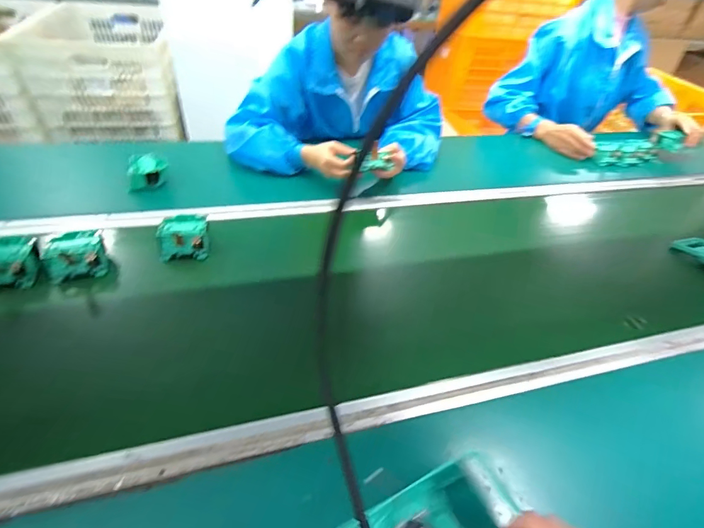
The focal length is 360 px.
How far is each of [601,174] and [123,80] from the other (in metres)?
1.612

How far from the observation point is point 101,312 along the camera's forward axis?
62.0 centimetres

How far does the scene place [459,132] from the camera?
2.243m

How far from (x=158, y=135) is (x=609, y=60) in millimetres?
1604

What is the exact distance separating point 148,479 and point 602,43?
4.858 feet

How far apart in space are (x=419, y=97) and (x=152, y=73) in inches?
41.02

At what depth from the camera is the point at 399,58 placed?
90.8 cm

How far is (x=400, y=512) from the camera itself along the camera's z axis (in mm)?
352

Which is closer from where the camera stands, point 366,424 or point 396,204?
point 366,424

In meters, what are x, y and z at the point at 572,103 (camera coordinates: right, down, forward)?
(0.716, -0.520, 1.175)

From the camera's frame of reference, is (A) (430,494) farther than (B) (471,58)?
No

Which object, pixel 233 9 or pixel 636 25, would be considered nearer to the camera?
pixel 636 25

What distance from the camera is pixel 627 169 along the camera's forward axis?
3.369 ft

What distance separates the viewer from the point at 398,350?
0.715 m

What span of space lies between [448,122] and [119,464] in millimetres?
2295

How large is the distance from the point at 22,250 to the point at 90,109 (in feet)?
3.562

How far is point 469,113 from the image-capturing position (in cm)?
218.3

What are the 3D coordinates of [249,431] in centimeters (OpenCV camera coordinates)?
(-12.1, 19.8, 43.0)

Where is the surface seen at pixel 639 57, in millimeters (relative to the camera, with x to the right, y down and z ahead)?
(908, -654, 1145)

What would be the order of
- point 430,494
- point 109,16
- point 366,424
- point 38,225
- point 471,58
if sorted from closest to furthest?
point 430,494
point 366,424
point 38,225
point 109,16
point 471,58

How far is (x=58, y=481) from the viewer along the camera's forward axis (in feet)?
1.220

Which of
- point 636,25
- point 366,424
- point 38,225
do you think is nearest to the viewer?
point 366,424

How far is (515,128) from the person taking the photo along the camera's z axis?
117.0 cm
